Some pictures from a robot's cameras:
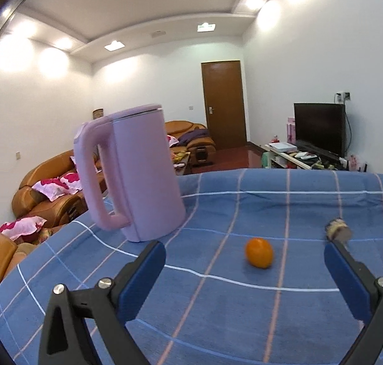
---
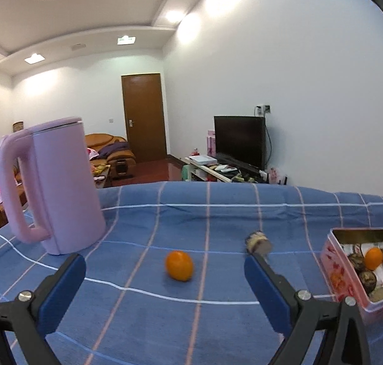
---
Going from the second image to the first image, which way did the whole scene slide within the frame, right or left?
right
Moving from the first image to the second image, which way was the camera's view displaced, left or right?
right
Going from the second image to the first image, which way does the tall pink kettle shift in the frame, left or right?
right
